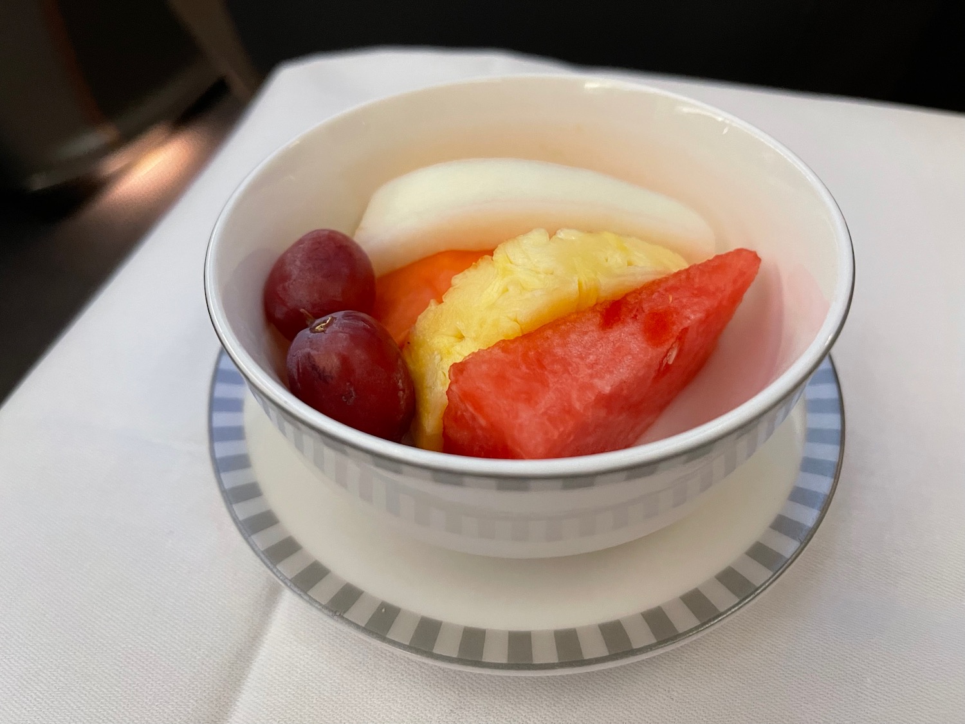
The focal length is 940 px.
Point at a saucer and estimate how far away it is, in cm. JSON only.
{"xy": [528, 589], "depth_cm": 17.2}
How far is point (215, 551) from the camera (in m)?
0.194
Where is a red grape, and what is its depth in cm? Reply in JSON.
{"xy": [353, 374], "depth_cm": 17.2}
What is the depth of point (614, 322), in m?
0.184
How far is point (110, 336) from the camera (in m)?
0.239
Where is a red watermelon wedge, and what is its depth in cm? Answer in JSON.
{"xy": [594, 368], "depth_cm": 17.4}
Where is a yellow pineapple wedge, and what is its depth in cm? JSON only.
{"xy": [520, 302], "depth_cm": 18.5}
